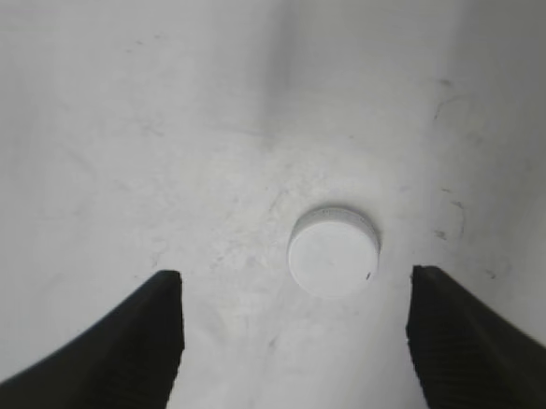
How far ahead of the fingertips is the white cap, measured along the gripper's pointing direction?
About 6.8 centimetres.
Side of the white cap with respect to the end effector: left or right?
Right.
